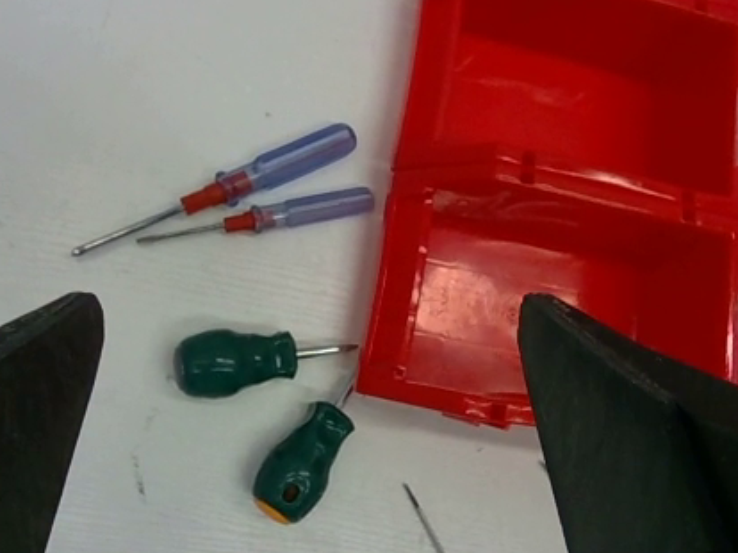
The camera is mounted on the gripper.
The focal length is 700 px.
what is distance of the spot at pixel <147, 304> to the camera
[A] 129 cm
[B] 18 cm
[C] 35 cm
[D] 67 cm
Answer: C
From this vantage point, how far off is the spot at pixel <735, 161>?
[A] 54 cm
[B] 36 cm
Answer: B
Give me the depth of the spot at pixel <248, 459>.
[A] 96 cm
[B] 36 cm
[C] 58 cm
[D] 22 cm
Answer: B
Which is farther out, the spot at pixel <624, 286> or the spot at pixel <143, 295>?
[A] the spot at pixel <624, 286>
[B] the spot at pixel <143, 295>
Answer: A
